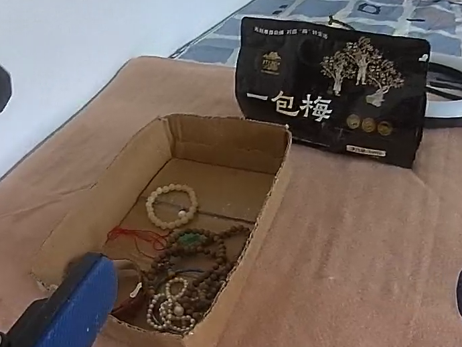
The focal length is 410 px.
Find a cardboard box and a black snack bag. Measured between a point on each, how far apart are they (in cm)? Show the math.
Cardboard box: at (233, 161), depth ≈ 47.8 cm
Black snack bag: at (348, 92), depth ≈ 47.3 cm
Gap in the image plane ≈ 15.6 cm
Depth gap = 47.8 - 47.3 = 0.5 cm
Total distance = √(gap in the image plane² + depth gap²) = √(15.6² + 0.5²) = 15.6 cm
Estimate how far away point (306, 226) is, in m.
0.405
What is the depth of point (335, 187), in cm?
45.3
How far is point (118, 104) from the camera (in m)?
0.631
